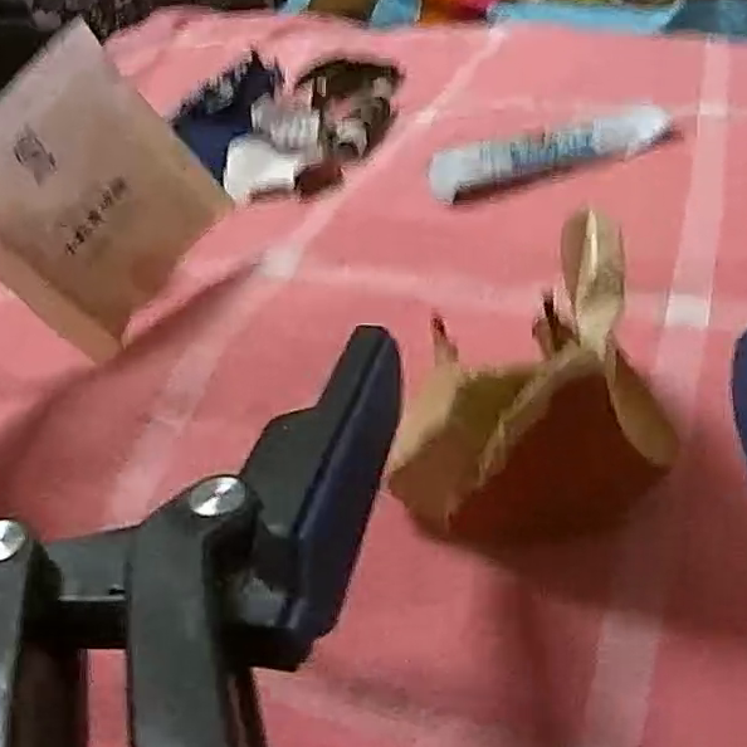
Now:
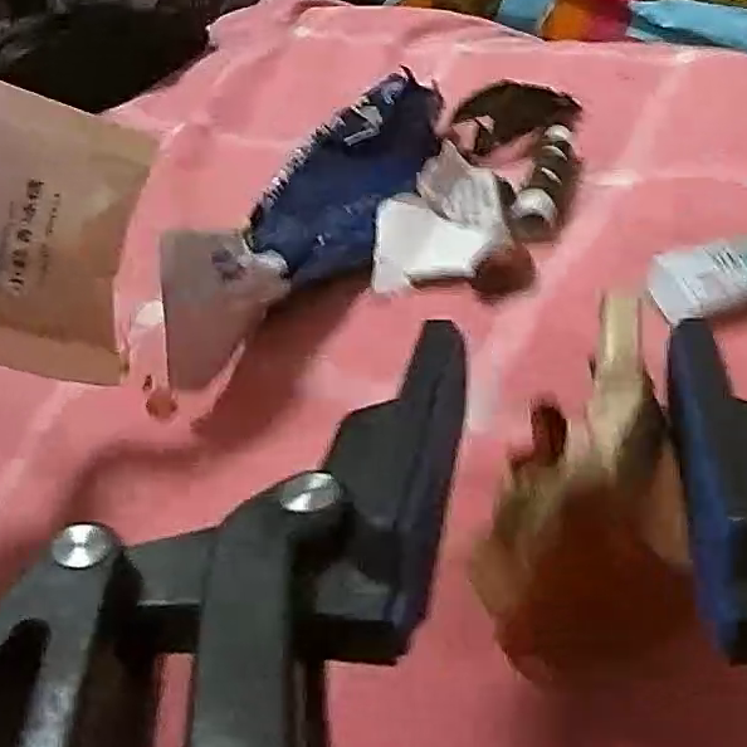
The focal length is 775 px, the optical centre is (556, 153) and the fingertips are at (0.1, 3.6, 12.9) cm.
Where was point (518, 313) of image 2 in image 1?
[324, 206]
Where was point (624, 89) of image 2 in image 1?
[448, 60]
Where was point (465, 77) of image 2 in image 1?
[311, 59]
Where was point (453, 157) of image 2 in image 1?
[283, 106]
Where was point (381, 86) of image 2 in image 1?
[235, 67]
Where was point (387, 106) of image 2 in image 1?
[238, 81]
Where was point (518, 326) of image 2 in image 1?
[323, 215]
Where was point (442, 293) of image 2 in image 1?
[273, 201]
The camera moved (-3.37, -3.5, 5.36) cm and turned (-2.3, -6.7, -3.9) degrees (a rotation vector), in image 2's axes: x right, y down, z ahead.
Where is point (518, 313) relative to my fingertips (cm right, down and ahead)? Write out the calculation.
Same point in image 1: (324, 206)
Lens distortion: small
With the camera's turn undone = (324, 206) rotated by (2.3, 6.7, 3.9) degrees = (418, 161)
Parallax in y = 161 - 313 = -152 px
Pixels from centre = 161 - 153 = 8 px
Depth = (focal length * move down - pixels from centre * move ahead) / parallax = (775 * (-3.5) - 8 * 5.36) / (-152) = (-2712.5 - 42.88) / (-152) = -2755.38 / (-152) = 18.1 cm
Right of the camera = (x - centre x) * depth / focal length = (518 - 556) * 18.1 / 775 = -0.9 cm
Down from the camera = (y - centre y) * depth / focal length = (313 - 153) * 18.1 / 775 = 3.7 cm
From the fingertips = (right, down, depth) - fingertips = (-0.9, 3.7, 18.1) - (0.1, 3.6, 12.9) = (-1.0, 0.1, 5.2) cm
Would the fingertips close on that exact spot? no
